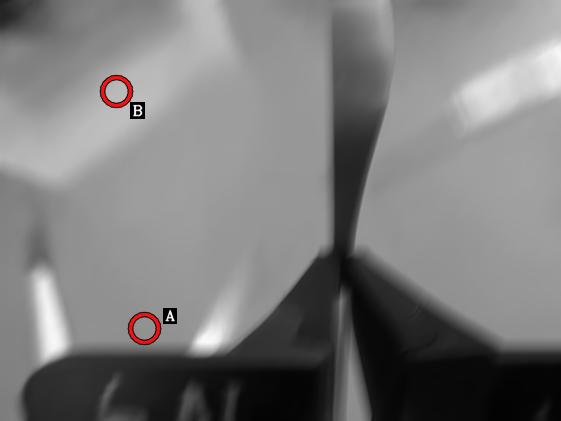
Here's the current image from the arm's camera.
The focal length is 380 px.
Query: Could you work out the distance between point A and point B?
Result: approx. 0.22 m
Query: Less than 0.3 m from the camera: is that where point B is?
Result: no
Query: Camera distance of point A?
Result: approx. 0.28 m
